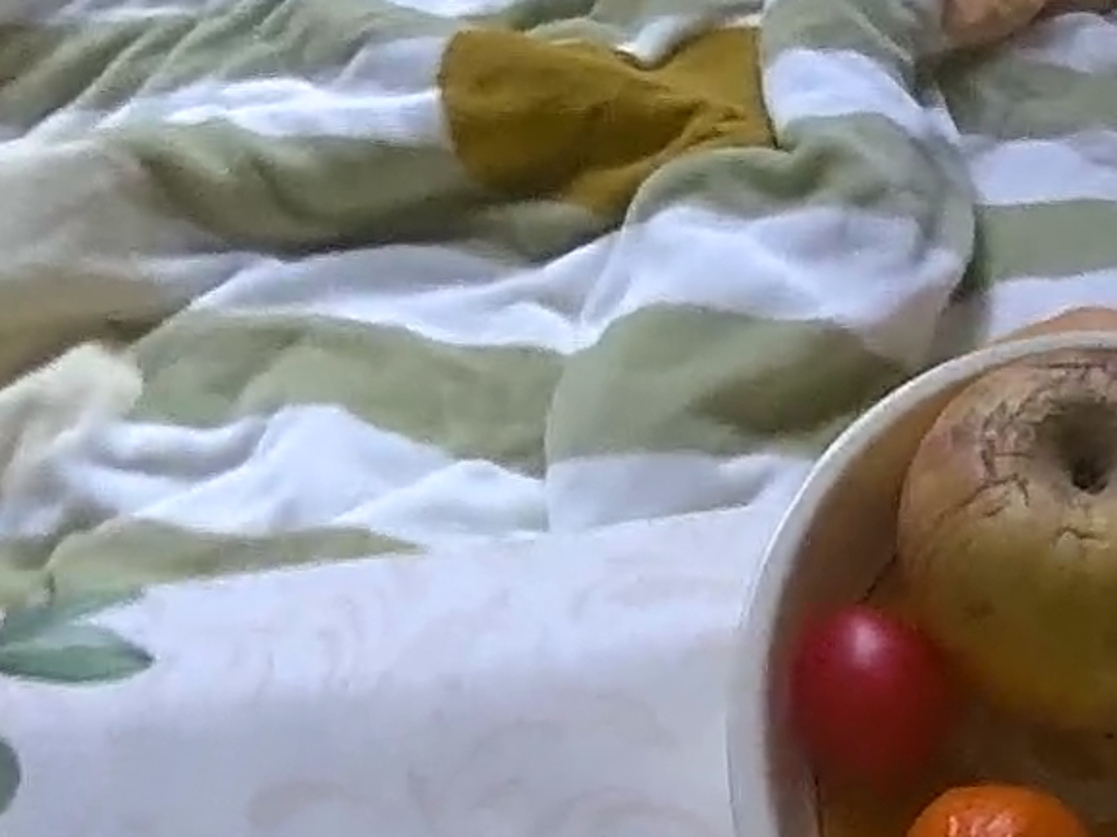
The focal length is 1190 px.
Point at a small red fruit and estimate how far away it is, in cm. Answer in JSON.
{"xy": [869, 681], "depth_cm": 20.7}
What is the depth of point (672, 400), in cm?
44.9
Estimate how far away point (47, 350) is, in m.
0.520
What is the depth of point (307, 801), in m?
0.227
